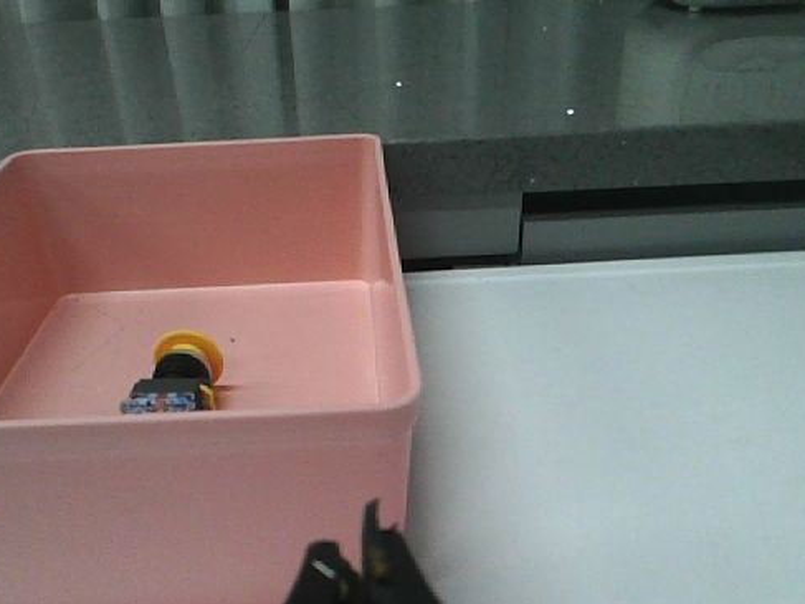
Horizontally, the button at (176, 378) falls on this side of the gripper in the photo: left
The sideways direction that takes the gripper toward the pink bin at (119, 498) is left.
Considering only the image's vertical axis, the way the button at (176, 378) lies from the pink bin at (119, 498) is up.
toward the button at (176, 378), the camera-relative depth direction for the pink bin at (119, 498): farther
